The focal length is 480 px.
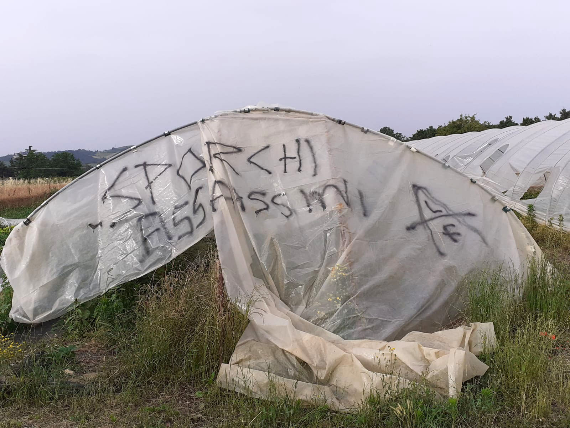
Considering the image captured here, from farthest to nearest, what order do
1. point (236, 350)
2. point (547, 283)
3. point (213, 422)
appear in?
1. point (547, 283)
2. point (236, 350)
3. point (213, 422)

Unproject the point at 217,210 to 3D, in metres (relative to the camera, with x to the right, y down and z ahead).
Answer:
(-0.64, -0.03, 4.52)

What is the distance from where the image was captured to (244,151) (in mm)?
4875

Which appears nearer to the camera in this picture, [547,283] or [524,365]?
[524,365]

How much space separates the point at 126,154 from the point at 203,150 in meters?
0.98

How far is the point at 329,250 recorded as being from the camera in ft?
15.1

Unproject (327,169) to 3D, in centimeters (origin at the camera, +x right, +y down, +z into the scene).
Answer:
(44, -45, 482)

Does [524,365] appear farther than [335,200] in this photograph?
No

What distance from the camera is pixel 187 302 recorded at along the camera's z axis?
4172 mm

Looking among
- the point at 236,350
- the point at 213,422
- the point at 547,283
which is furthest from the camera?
the point at 547,283

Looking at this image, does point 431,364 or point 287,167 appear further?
point 287,167

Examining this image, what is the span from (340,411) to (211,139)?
9.43 ft

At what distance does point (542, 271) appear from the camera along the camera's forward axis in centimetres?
472

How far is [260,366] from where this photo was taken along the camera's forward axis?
379 centimetres

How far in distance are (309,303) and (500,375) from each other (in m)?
1.73

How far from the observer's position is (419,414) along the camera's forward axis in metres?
2.97

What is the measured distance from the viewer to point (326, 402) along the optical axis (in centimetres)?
334

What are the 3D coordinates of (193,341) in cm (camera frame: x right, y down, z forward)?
(-75, 104, 388)

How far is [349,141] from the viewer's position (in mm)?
4984

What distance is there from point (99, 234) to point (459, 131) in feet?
98.3

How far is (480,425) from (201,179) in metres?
3.38

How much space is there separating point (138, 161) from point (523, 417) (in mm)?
4217

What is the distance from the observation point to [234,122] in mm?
4922
